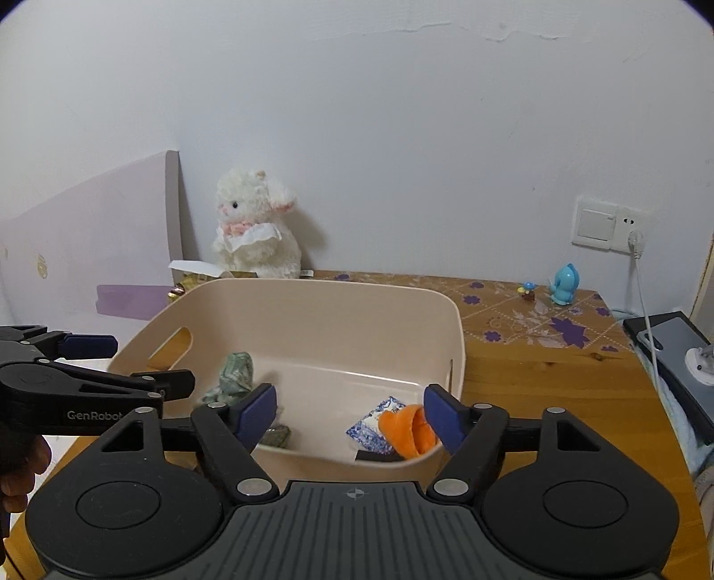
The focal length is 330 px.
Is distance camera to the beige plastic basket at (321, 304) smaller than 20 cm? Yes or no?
no
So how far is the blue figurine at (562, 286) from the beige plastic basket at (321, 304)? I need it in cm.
About 39.2 cm.
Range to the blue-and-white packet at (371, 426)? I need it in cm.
It's roughly 28.9 cm from the lens.
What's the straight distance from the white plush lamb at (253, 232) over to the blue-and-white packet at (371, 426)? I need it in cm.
36.1 cm or so.
